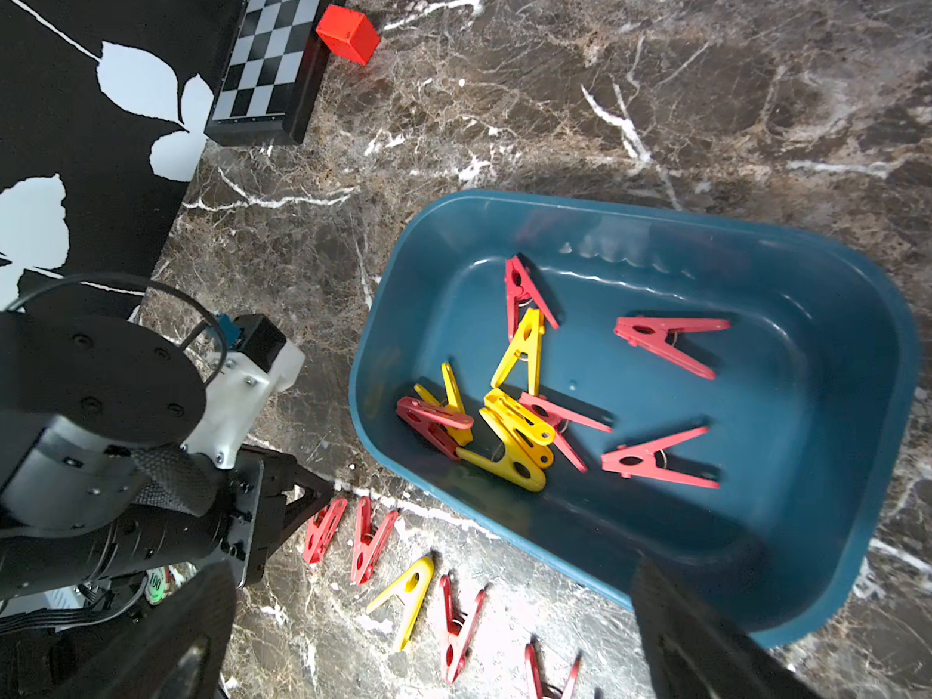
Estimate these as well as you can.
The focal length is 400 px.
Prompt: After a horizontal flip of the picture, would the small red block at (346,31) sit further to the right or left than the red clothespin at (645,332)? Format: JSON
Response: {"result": "right"}

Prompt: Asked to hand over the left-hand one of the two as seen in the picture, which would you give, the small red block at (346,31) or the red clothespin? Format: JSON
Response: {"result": "the small red block"}

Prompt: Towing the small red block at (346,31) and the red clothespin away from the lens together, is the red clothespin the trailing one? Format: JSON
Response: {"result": "yes"}

